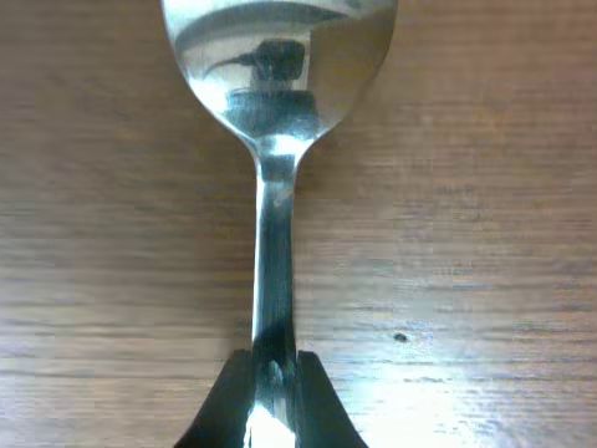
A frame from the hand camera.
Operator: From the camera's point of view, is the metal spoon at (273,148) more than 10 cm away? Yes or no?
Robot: No.
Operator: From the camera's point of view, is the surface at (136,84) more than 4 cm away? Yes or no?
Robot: Yes.
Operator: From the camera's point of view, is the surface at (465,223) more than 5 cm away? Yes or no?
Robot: Yes.
